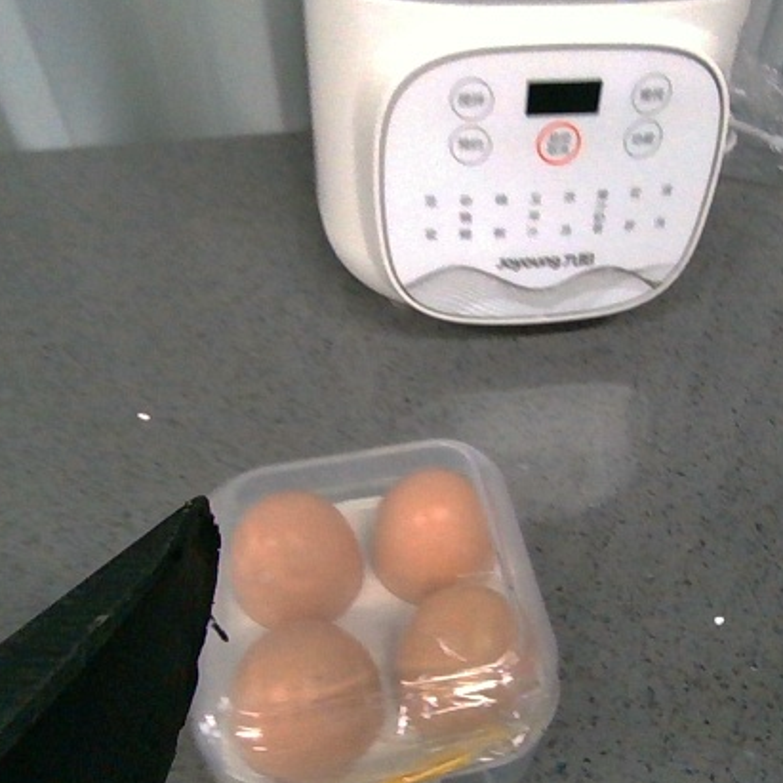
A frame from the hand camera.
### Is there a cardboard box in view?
no

### Is the box near (383, 644) sitting left or right of the fingertips? Answer in a sentence.
In the photo, the box near (383, 644) is found to the left of the gripper.

